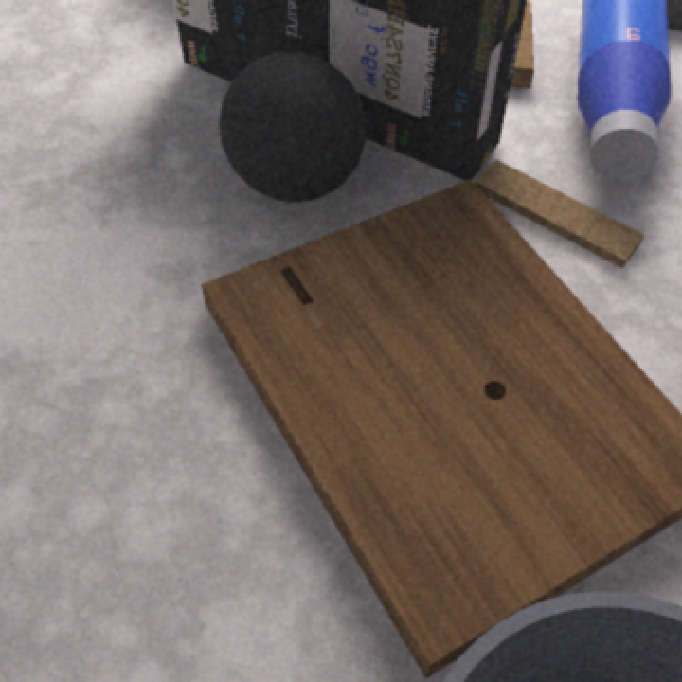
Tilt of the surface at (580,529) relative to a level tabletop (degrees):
0 deg
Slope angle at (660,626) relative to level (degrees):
88 deg
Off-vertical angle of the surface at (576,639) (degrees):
5 deg
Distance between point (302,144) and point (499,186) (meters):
0.098 m
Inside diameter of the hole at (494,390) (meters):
0.008 m
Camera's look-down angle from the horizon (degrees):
54 deg
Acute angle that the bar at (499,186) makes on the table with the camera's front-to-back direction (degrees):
52 deg
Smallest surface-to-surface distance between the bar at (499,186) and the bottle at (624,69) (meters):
0.018 m
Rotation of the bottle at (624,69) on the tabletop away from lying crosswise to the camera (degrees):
79 deg
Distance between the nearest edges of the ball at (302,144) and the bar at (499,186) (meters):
0.054 m
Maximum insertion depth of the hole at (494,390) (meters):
0.008 m
